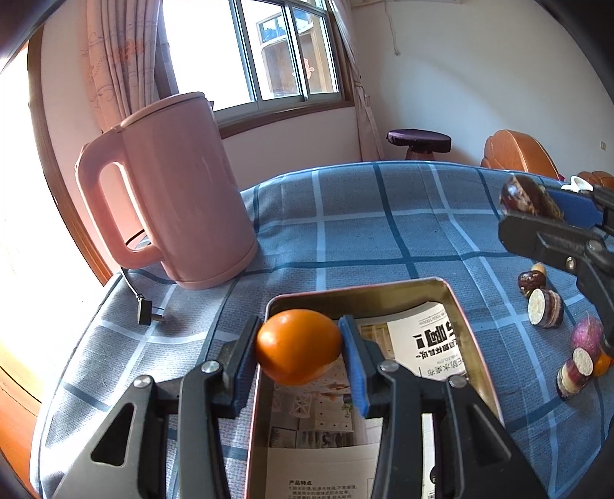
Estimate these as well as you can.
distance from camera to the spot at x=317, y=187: 36.0 cm
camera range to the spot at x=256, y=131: 112.7 cm
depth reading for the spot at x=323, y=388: 16.2 cm
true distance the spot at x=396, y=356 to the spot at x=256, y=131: 128.4 cm
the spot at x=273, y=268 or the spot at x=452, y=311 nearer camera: the spot at x=452, y=311
